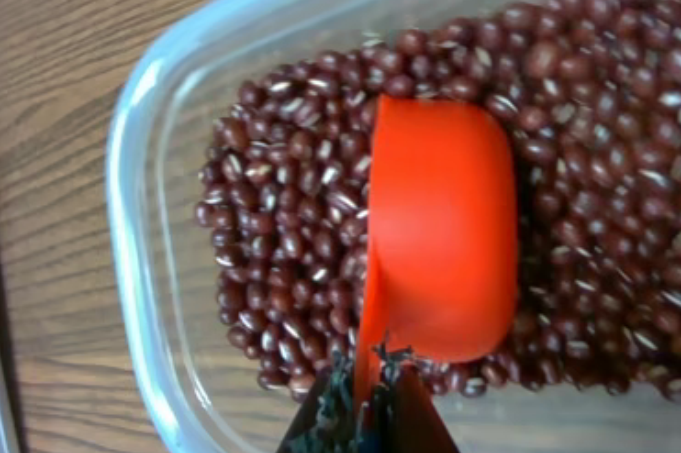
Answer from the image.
- At what distance from the camera does the orange scoop appear (millimeters)?
- 115 mm
- Length of the orange scoop (millimeters)?
- 54 mm
